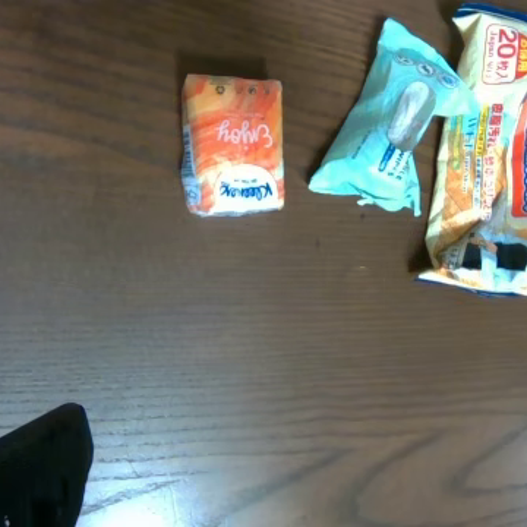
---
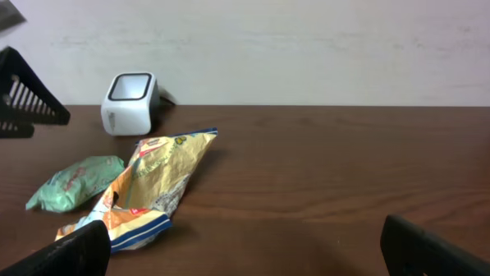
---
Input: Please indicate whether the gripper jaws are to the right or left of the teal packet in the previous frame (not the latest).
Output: left
